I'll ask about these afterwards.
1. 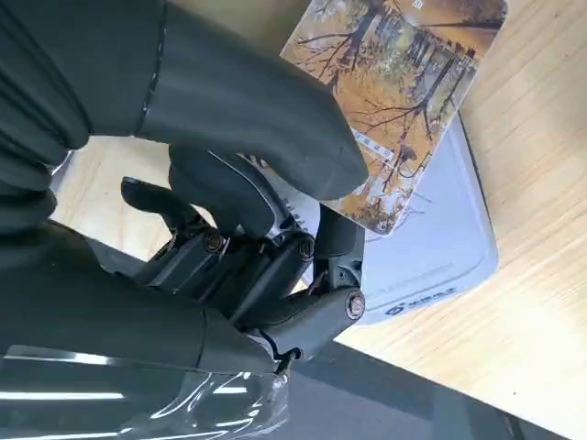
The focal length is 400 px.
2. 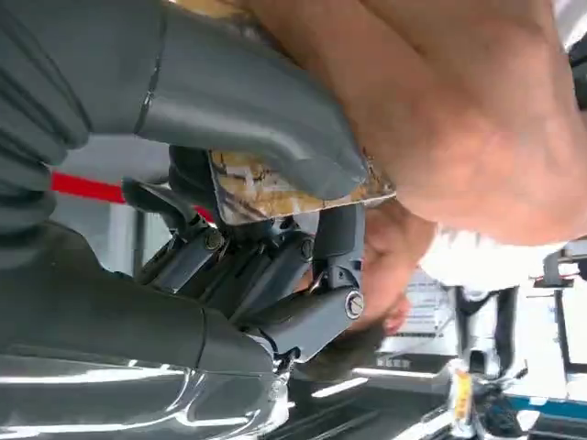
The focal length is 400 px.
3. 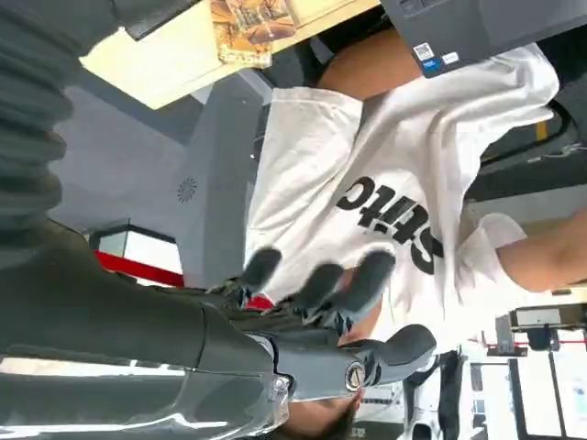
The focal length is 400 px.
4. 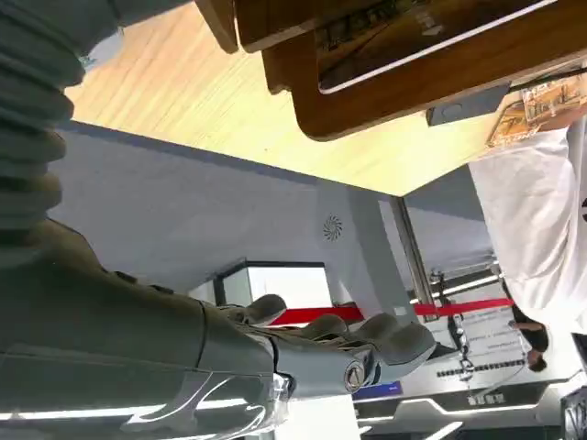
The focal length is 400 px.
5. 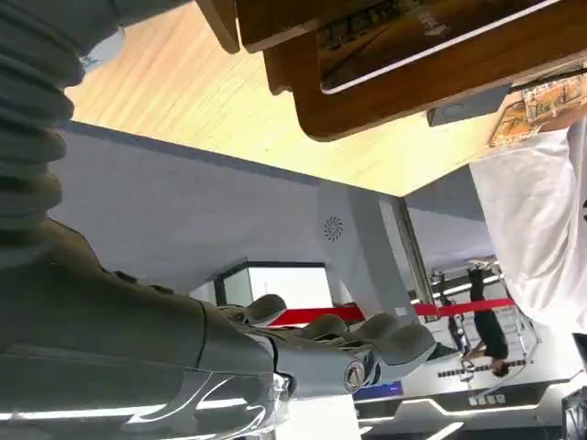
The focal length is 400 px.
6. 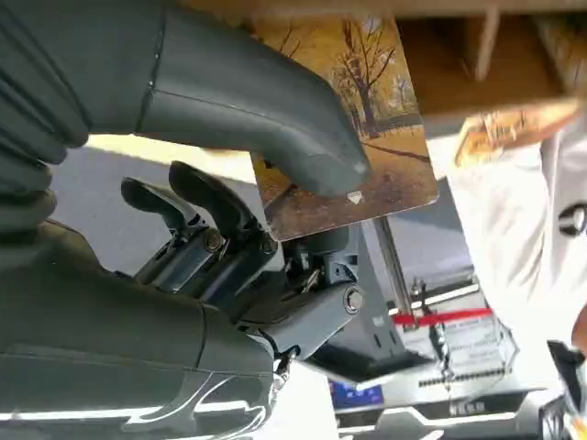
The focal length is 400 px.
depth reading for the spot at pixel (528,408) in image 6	592.6 centimetres
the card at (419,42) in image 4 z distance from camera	8.3 centimetres
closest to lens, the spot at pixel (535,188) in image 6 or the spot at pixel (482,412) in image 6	the spot at pixel (535,188) in image 6
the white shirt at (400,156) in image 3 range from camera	64.1 centimetres
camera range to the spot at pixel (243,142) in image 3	156.0 centimetres
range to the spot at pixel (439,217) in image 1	18.1 centimetres
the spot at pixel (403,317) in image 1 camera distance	23.9 centimetres
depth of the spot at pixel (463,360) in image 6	636.6 centimetres
